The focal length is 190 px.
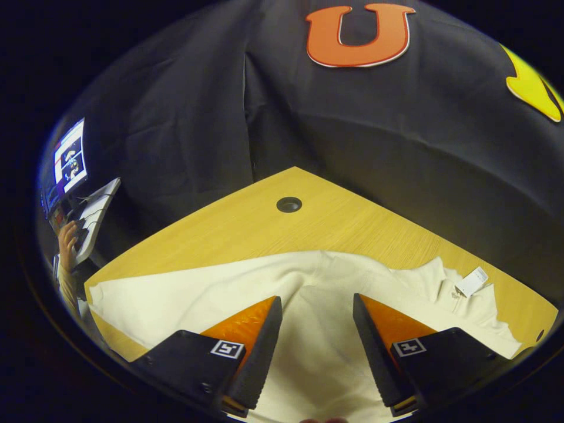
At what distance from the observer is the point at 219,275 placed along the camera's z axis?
10.49 inches

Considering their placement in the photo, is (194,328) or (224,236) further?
(224,236)

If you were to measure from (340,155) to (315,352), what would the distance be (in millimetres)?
430

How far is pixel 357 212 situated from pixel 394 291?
205mm

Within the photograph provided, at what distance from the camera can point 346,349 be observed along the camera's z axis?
0.152 metres

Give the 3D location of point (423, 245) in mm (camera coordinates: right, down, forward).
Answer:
(257, 72, 271)

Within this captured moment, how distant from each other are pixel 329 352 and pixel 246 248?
225 mm

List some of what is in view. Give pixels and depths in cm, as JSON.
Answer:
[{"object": "black cloth wall", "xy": [410, 153], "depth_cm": 26.4}]

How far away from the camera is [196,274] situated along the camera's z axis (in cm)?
27.1

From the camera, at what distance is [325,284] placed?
0.233m

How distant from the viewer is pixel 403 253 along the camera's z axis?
266 mm

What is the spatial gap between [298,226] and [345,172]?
19.7cm

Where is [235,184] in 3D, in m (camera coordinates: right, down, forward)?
(-0.195, -0.125, 0.765)

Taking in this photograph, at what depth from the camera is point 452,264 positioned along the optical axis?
0.222m

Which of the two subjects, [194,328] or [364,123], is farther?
[364,123]

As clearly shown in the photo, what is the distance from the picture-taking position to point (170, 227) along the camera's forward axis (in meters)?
0.383

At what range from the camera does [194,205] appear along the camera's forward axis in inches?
31.99

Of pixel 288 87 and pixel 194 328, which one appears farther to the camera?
pixel 288 87
